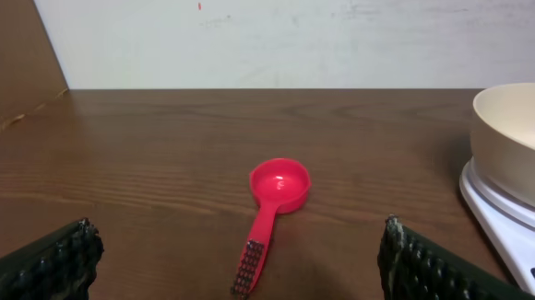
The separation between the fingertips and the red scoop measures 25.8 cm.
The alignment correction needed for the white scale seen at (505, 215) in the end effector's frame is 23.7 cm right and 11.1 cm down.
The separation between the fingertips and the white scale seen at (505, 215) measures 29.5 cm.
